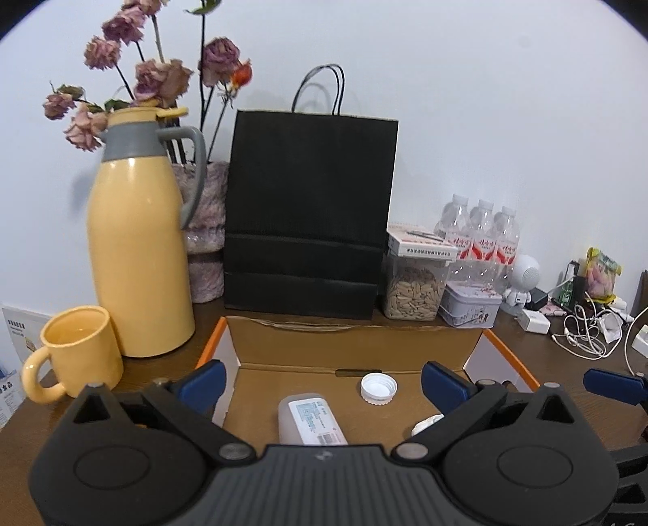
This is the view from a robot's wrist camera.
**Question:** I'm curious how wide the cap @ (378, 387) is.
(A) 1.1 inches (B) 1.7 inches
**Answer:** (B)

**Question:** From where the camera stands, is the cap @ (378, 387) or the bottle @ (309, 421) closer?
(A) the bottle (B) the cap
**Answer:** (A)

